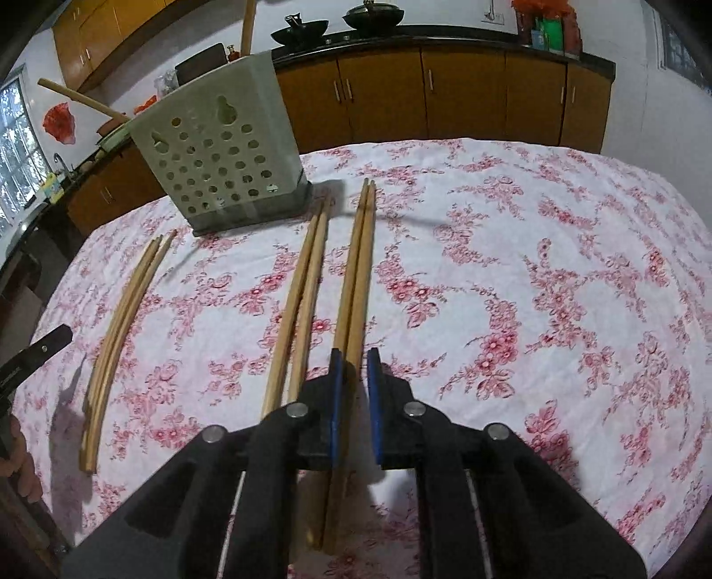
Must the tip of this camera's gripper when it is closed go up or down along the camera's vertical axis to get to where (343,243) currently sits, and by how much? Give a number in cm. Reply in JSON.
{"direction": "up", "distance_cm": 7.1}

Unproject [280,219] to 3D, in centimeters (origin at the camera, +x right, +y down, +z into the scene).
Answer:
(-6.6, -6.3, 23.3)

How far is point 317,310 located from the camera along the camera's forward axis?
16.4cm

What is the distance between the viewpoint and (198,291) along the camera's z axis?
7.68 inches

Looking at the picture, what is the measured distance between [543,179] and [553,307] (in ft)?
0.571

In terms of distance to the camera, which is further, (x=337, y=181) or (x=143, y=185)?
(x=143, y=185)

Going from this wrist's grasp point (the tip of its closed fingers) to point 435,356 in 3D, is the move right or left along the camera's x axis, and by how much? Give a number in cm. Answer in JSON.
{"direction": "right", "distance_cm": 4.0}

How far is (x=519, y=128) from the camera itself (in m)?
1.060

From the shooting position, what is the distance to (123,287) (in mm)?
227

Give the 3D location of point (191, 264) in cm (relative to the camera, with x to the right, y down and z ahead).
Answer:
(-15.0, -2.4, 21.9)

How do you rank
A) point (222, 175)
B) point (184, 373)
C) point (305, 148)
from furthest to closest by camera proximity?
point (305, 148) > point (222, 175) > point (184, 373)

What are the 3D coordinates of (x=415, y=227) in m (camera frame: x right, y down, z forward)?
(0.045, -0.047, 0.197)

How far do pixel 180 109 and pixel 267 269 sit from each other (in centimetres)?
14.7

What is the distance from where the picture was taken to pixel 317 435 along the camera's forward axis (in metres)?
0.069

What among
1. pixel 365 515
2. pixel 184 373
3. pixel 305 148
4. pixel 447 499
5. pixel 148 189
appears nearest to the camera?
pixel 447 499

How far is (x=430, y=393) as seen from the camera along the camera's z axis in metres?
0.121

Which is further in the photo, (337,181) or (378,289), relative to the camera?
(337,181)

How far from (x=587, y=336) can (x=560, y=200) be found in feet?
0.499

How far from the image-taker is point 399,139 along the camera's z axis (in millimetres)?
1224

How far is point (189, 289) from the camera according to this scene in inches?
7.80

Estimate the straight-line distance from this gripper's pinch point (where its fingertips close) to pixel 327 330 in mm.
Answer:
33

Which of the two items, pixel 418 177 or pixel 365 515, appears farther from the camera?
pixel 418 177

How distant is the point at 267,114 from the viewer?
0.158 m

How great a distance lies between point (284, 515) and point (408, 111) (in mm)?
1417

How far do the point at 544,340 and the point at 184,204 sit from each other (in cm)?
30.7

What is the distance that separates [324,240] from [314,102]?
1.238m

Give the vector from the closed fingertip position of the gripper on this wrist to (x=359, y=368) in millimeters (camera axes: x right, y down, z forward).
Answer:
(2, 3, 5)
